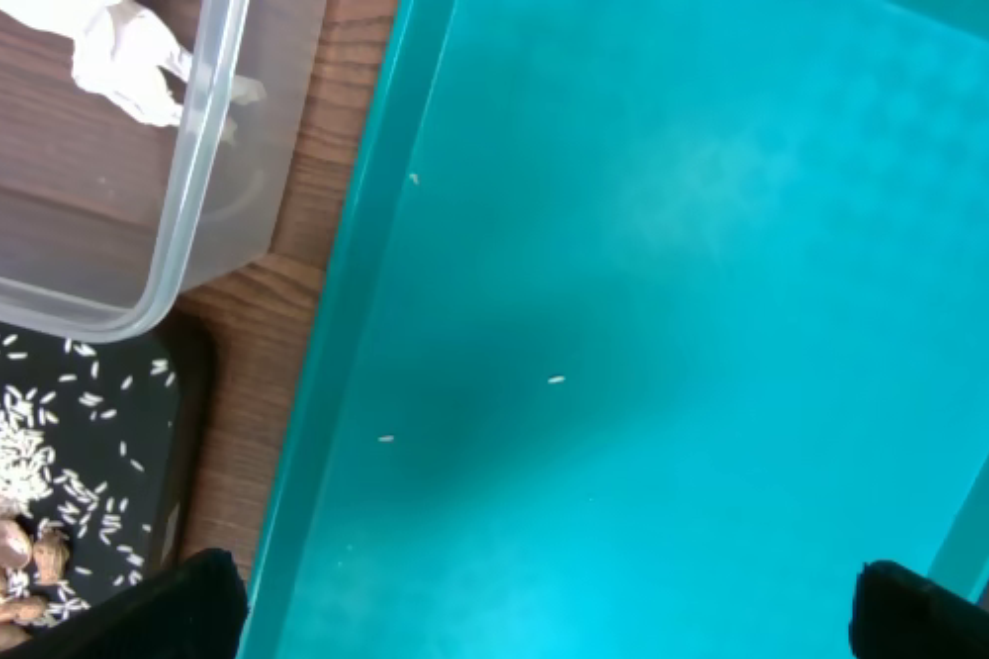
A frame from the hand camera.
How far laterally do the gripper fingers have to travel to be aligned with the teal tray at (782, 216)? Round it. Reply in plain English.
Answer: Roughly 9 cm to the right for the teal tray at (782, 216).
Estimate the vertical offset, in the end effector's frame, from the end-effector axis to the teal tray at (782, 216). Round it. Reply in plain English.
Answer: Moving 1 cm up aligns it.
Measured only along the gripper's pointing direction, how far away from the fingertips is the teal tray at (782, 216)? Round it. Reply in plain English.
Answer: Approx. 18 cm.
